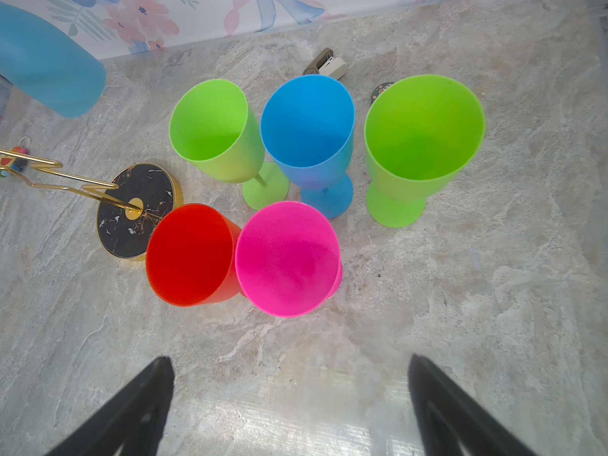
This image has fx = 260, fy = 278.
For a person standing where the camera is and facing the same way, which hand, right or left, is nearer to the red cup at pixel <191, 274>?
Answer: left
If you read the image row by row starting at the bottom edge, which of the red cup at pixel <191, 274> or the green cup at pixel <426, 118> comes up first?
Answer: the red cup
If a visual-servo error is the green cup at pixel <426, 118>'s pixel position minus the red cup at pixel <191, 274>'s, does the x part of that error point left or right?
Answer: right
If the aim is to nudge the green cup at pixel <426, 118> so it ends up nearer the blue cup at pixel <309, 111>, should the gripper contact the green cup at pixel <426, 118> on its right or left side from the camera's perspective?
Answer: right
